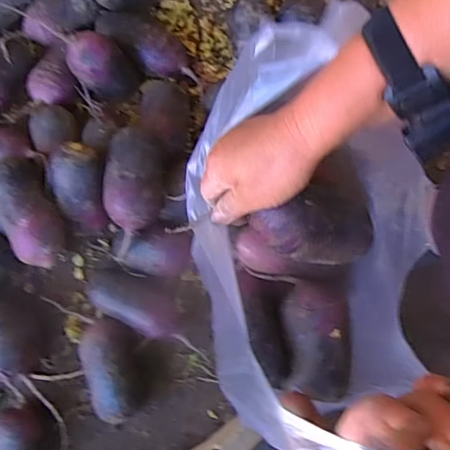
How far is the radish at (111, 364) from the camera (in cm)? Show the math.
Opposite edges: (110, 317), (107, 423)
Actual size ~ 12.7 cm
Apparent size = sqrt((110 - 107)**2 + (423 - 317)**2) = 106 px
Focal length ~ 480 px
Distance = focal length * actual size / apparent size = 480 * 12.7 / 106 = 57.5 cm
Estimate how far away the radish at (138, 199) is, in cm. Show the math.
Opposite edges: (124, 127), (124, 257)
Actual size ~ 15.2 cm
Apparent size = 257 - 127 = 130 px
Distance = focal length * actual size / apparent size = 480 * 15.2 / 130 = 56.1 cm
